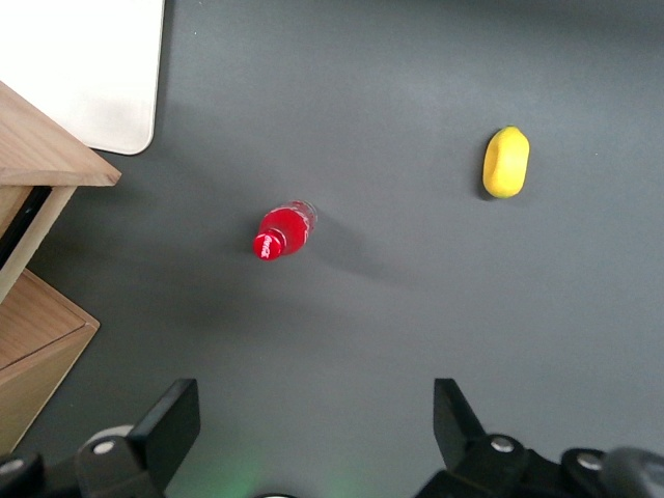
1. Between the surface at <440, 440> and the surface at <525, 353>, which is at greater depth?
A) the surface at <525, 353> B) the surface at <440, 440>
A
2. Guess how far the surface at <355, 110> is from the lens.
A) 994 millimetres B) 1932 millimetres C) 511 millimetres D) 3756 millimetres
C
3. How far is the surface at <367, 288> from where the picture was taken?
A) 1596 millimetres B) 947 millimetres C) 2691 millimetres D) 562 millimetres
D
